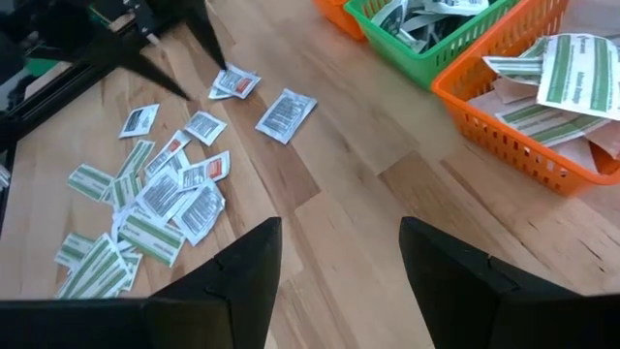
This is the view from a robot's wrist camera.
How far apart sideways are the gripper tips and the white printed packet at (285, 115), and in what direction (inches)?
1.7 inches left

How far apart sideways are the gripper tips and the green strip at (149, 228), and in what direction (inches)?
7.2 inches left

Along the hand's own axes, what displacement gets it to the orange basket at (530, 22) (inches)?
5.7 inches right, 3.1 inches up, 6.0 inches forward

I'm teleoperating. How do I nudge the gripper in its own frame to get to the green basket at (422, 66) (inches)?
2.7 inches right, 1.9 inches up, 5.9 inches forward

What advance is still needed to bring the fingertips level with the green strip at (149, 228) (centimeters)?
~18.6 centimeters

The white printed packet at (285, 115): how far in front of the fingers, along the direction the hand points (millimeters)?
~230 millimeters

